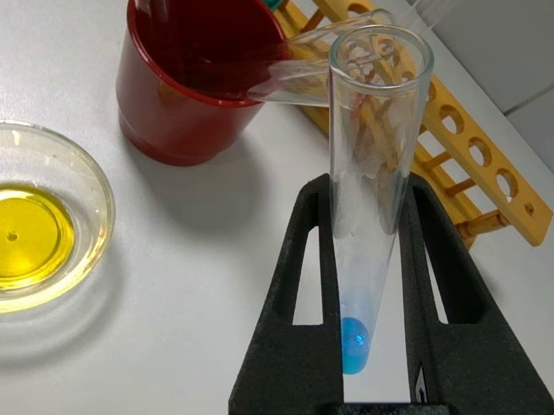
Q1. From where this photo was taken, how far away is the point at 307,131 in meters?
A1. 0.345 m.

Q2. From where this photo was taken, how far away is the point at 223,63 in meters?
A2. 0.268 m.

Q3. From where this photo was taken, how far away is the point at 494,233 in meters?
A3. 0.400 m.

Q4. From where this photo was taken, how far away is the point at 193,413 in meters?
A4. 0.246 m.

Q5. From where this photo was taken, how far away is the point at 63,388 in meters?
A5. 0.228 m.

Q6. From where this photo was taken, how far away is the point at 327,374 in meters?
A6. 0.084 m.

Q7. Give me the depth of the point at 81,356. Give it in meters.
A7. 0.235 m.

